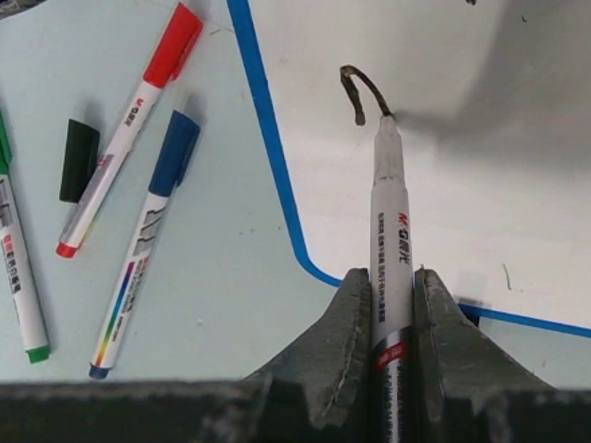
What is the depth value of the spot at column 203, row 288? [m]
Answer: The spot at column 203, row 288 sits about 0.306 metres away.
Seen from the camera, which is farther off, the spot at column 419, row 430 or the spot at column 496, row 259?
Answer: The more distant is the spot at column 496, row 259.
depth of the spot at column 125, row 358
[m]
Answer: It's roughly 0.321 metres from the lens.
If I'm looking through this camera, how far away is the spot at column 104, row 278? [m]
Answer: That's 0.323 metres.
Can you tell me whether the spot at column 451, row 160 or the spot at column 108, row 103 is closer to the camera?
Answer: the spot at column 451, row 160
